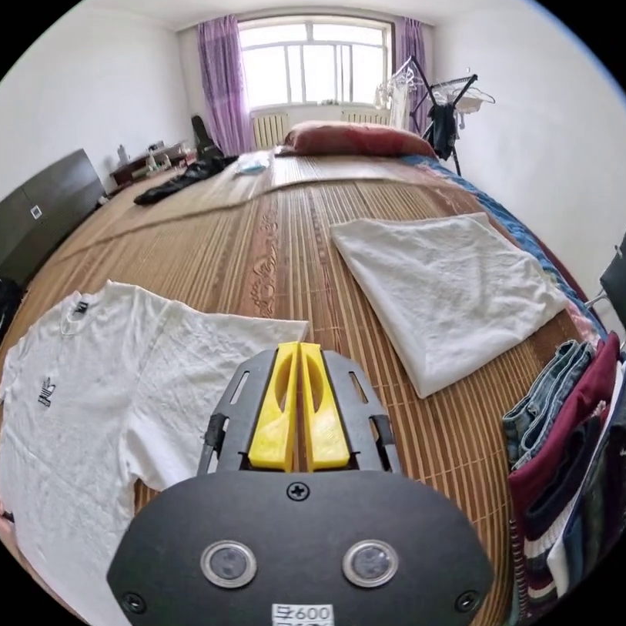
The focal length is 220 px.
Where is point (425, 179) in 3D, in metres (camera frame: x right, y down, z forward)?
(0.411, -0.483, 0.645)

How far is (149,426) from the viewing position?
0.214m

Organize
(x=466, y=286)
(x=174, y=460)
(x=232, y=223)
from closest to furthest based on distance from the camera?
(x=174, y=460) < (x=466, y=286) < (x=232, y=223)

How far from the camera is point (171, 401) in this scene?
0.779 ft

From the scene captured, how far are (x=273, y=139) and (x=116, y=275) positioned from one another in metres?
4.364

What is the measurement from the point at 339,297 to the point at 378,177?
56.5 cm

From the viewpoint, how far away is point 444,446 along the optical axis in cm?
18.6

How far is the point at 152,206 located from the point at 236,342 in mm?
996

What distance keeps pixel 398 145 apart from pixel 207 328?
3.968 feet

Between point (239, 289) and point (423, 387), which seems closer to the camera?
point (423, 387)

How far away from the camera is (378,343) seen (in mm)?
274

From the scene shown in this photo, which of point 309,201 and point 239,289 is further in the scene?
point 309,201

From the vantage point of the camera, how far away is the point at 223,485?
40 mm

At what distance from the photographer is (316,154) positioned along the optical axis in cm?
91.4

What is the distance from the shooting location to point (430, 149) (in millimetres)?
932

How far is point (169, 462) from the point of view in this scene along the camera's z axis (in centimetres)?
18.2

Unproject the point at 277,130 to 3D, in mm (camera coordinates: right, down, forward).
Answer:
(-629, -3479, 3255)

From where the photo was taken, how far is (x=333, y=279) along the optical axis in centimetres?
35.2

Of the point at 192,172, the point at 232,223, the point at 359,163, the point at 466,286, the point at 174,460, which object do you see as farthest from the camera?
the point at 192,172

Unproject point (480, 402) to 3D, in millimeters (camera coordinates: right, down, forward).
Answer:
(212, 109, 211)

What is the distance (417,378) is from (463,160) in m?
3.527

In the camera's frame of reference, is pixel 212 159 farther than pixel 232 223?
Yes

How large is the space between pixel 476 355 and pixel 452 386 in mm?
56
